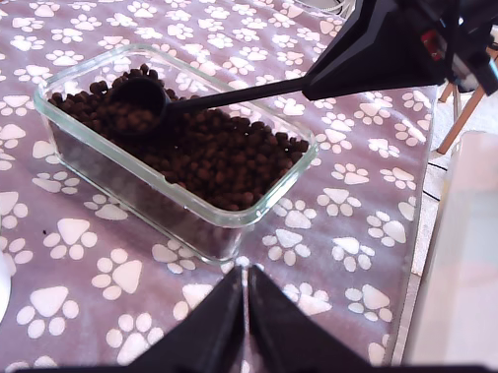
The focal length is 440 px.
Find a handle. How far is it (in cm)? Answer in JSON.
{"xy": [289, 86], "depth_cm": 30.7}
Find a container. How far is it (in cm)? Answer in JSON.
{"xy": [213, 231], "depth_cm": 27.6}
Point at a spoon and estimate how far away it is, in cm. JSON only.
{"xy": [142, 93], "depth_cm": 34.1}
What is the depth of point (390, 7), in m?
0.252
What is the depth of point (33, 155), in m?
0.351
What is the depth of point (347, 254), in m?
0.327
